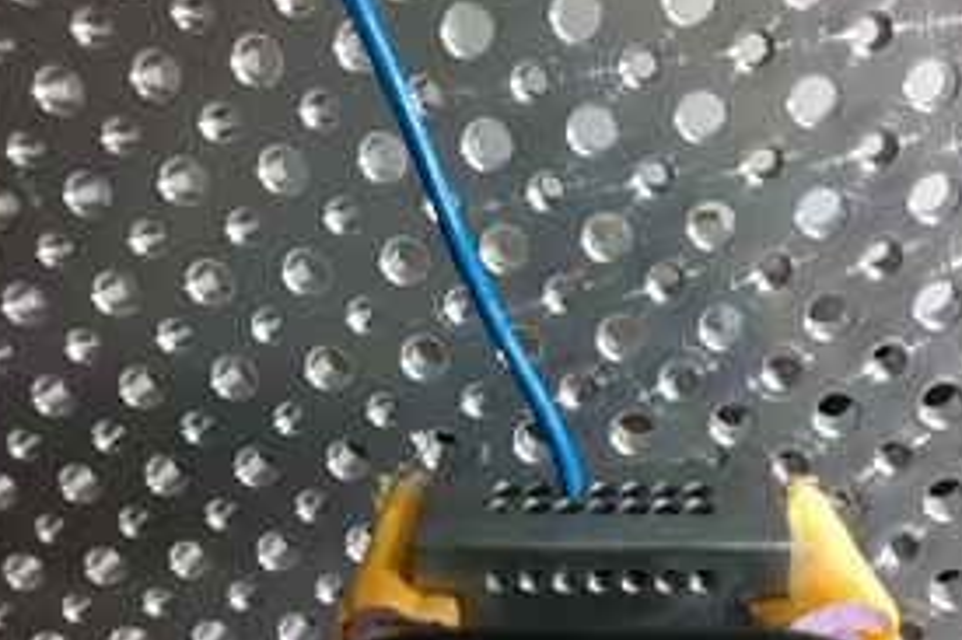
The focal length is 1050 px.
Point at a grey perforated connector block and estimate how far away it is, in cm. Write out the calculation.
Position in the image: (655, 554)
Edges: (418, 542), (792, 542)
Apparent span = 792 − 418 = 374 px
Real span ≈ 3.9 cm
Distance = focal length × real span / apparent span = 1050 × 3.9 / 374 = 10.9 cm
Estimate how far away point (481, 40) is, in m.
0.19
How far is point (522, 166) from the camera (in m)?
0.20
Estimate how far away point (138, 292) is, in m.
0.21
